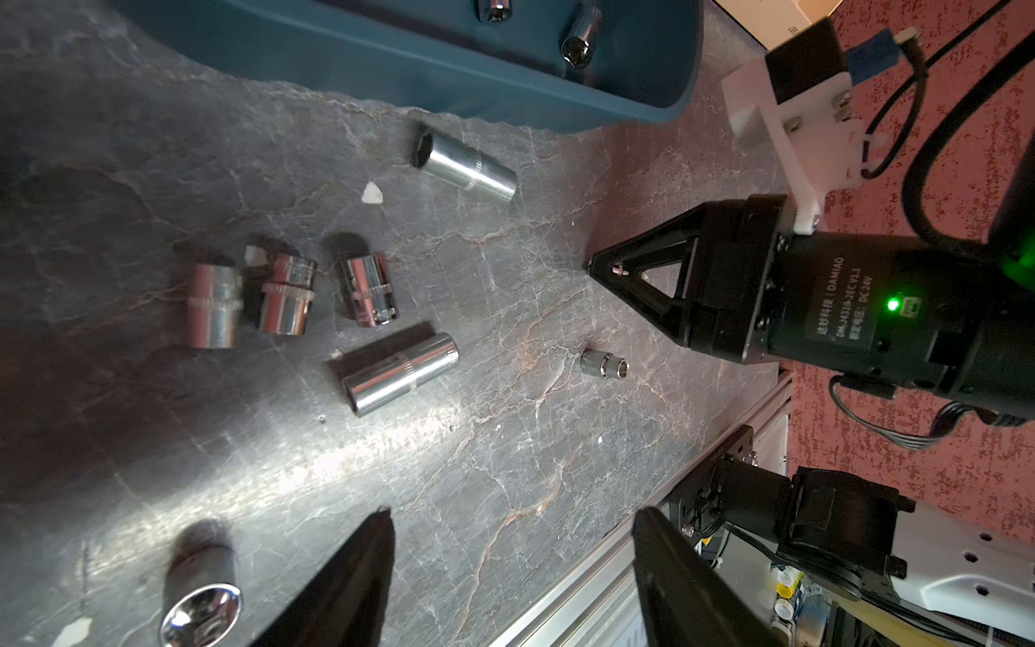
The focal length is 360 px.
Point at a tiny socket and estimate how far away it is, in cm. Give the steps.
Location: (605, 365)
Edges: (578, 359), (628, 370)
Span in the image = √((628 − 578)² + (370 − 359)²) = 51 px
Actual span ≈ 3.3 cm
Distance = focal length × actual span ÷ span in the image = 360 × 3.3 ÷ 51 = 23.3 cm
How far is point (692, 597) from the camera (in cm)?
6.6
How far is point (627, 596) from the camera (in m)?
0.315
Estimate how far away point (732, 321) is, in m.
0.158
